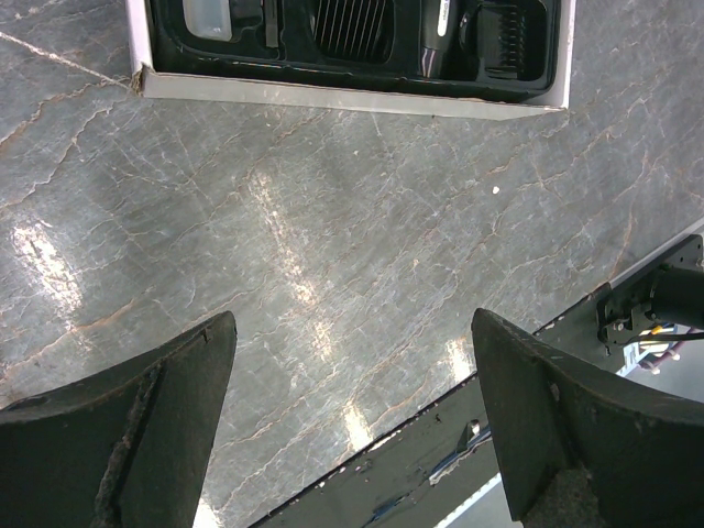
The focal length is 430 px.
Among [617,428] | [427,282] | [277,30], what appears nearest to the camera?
[617,428]

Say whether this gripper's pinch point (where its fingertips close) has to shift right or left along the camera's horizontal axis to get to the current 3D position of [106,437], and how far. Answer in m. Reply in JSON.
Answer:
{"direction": "left", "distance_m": 0.041}

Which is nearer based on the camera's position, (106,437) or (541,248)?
(106,437)

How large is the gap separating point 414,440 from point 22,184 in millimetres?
324

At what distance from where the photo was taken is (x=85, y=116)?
220 mm

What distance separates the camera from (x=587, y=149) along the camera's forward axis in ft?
1.355

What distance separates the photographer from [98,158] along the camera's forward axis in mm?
226

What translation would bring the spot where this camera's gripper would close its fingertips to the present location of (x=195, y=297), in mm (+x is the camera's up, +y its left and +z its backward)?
(-1, 97, -112)

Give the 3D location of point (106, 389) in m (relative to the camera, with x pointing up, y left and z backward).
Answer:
(-0.024, 0.048, -0.081)

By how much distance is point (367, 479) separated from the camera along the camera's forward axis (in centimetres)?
34.8

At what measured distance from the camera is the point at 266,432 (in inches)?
11.78

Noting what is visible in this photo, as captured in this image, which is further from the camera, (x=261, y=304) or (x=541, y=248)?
(x=541, y=248)

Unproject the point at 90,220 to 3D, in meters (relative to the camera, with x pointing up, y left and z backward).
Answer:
(0.024, 0.143, -0.229)

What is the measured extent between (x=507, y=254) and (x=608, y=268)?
15.9cm

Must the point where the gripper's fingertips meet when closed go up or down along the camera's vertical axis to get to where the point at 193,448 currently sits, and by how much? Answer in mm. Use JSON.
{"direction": "down", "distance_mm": 28}

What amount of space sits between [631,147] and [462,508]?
1.321 ft

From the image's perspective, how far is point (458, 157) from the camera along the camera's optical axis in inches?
13.35

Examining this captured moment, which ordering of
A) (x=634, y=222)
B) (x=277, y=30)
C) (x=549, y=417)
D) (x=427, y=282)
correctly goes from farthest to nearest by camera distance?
(x=634, y=222) → (x=427, y=282) → (x=277, y=30) → (x=549, y=417)

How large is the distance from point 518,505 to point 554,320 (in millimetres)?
361

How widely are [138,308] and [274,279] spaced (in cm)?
8.2

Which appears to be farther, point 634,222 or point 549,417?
point 634,222

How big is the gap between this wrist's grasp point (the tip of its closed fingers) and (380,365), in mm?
197

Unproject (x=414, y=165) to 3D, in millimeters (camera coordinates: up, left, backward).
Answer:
(74, -42, -321)

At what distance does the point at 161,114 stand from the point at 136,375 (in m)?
0.192

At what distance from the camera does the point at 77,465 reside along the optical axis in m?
0.065

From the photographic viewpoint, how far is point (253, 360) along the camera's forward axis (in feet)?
0.937

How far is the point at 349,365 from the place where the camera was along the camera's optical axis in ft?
1.059
